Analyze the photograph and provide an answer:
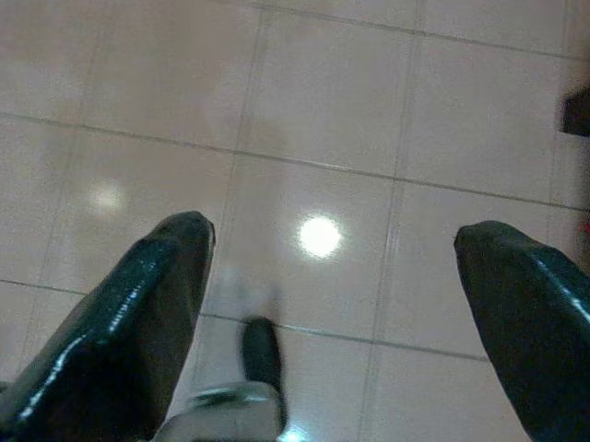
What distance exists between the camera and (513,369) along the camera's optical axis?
0.251ft

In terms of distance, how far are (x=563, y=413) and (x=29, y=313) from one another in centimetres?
78.1

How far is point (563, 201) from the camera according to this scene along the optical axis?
682 millimetres

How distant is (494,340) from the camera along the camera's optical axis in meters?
0.083

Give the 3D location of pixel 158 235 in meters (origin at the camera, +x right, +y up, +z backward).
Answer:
(-0.029, -0.004, -0.079)

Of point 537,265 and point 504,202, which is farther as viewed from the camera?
point 504,202

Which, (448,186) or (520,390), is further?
(448,186)

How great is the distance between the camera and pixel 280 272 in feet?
2.159

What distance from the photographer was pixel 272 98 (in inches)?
27.52

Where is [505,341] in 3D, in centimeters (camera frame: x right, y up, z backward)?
(4.5, -2.7, -7.9)

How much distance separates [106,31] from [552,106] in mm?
882

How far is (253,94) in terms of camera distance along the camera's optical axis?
0.700m

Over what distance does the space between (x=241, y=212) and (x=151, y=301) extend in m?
0.612

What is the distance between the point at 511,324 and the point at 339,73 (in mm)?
698

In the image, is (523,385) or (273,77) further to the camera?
(273,77)

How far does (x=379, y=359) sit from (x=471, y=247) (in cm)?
60.6

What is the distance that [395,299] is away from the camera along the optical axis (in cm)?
65.3

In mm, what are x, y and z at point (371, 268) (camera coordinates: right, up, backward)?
(135, -92, -660)

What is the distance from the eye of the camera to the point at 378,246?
0.666m

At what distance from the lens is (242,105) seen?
2.285 ft

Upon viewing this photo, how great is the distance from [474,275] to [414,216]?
23.93 inches
